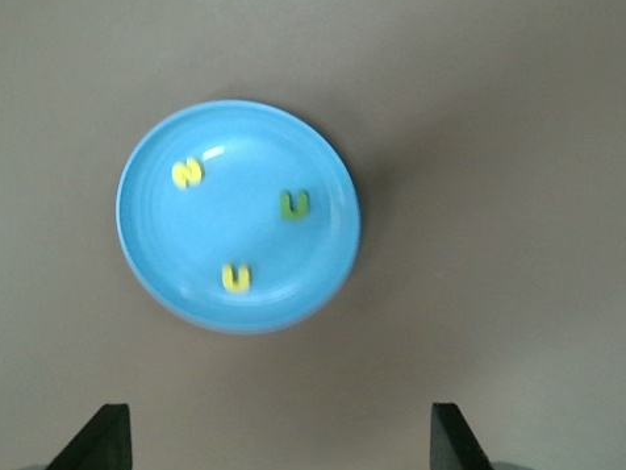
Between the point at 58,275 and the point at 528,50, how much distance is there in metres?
0.441

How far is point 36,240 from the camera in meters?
0.445

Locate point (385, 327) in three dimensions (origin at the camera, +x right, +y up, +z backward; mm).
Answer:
(68, -85, -476)

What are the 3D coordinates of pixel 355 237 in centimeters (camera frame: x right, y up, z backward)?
(3.5, -0.2, -41.9)

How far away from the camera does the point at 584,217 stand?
1.447 ft

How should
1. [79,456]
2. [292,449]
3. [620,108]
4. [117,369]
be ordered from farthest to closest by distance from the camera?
1. [292,449]
2. [117,369]
3. [620,108]
4. [79,456]

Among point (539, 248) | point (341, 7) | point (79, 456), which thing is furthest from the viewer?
point (539, 248)

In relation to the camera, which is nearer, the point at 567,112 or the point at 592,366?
the point at 567,112

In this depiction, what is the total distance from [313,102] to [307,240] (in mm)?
116

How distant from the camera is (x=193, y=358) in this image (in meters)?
0.487

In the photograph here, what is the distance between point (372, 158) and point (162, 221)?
186mm

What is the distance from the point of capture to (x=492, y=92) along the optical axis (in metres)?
0.404

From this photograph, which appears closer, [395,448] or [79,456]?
[79,456]

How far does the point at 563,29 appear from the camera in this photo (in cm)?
38.8

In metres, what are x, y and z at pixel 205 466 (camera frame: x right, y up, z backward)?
(-0.111, -0.240, -0.532)

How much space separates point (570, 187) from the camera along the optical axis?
16.99 inches

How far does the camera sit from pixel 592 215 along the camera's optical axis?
0.440 m

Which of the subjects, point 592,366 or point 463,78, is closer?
point 463,78

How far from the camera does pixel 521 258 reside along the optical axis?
17.87 inches

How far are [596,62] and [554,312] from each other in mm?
222

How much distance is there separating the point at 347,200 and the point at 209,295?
0.491 ft

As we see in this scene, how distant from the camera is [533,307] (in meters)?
0.471
